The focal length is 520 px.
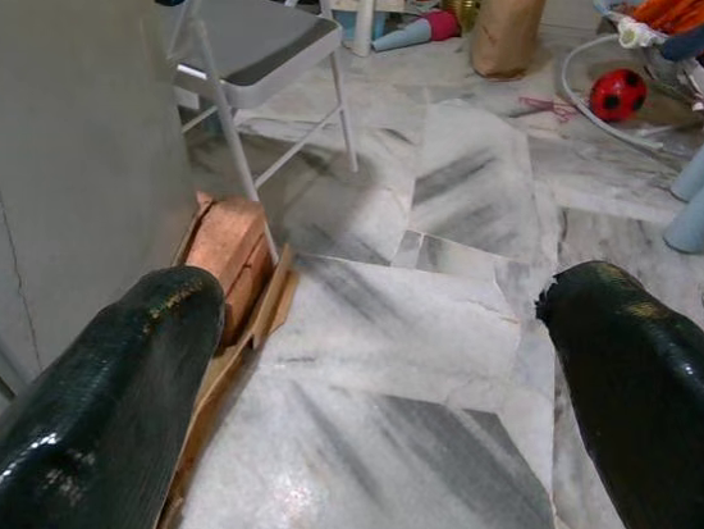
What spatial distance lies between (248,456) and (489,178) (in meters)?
0.926

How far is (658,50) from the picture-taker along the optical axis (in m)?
1.455

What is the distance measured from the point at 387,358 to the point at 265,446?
0.268m

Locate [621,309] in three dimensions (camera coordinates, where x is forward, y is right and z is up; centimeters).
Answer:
(8.3, 4.2, -0.7)

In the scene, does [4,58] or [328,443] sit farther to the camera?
[328,443]

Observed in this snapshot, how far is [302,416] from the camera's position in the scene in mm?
880

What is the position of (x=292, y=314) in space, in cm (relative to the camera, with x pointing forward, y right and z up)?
(102.8, -11.8, -9.8)

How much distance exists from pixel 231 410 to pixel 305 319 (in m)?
0.227

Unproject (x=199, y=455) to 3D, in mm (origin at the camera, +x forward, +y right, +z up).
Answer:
(820, -242, -301)

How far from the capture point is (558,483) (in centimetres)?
82.7

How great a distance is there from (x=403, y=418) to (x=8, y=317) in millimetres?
615

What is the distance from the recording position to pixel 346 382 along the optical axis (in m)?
0.929

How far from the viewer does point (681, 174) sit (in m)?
1.345

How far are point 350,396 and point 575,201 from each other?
80.1 centimetres

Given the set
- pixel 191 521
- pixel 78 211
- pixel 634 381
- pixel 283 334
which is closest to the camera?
pixel 634 381

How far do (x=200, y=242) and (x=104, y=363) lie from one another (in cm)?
84.9

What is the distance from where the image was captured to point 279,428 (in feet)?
2.833

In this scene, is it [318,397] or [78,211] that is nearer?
[78,211]

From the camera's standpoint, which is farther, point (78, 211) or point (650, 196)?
point (650, 196)

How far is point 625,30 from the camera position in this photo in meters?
1.447

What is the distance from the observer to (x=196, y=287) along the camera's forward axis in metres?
0.090

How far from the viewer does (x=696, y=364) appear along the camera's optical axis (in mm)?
67

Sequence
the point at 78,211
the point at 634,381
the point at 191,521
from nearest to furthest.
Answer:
the point at 634,381 → the point at 78,211 → the point at 191,521
